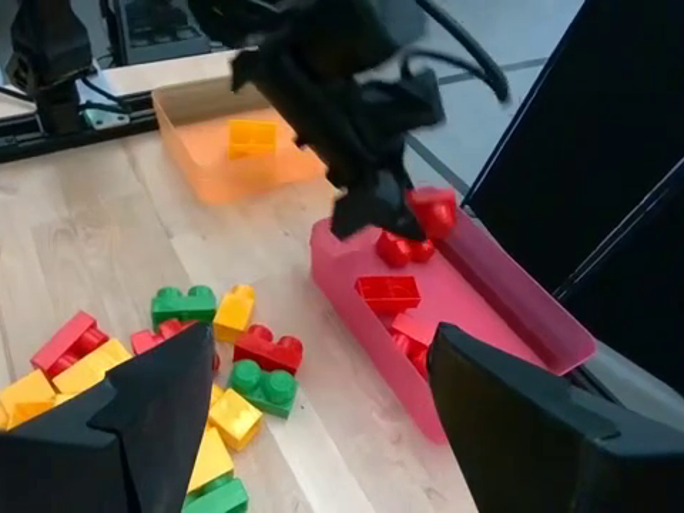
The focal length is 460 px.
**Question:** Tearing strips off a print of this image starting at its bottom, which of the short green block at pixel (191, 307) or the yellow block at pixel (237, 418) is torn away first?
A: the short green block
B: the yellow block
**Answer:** B

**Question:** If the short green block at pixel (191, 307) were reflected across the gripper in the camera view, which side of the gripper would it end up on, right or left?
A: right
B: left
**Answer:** A

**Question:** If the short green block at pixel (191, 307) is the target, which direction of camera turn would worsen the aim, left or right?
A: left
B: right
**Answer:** B

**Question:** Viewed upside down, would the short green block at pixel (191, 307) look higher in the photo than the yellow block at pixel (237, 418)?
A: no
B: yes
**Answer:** A

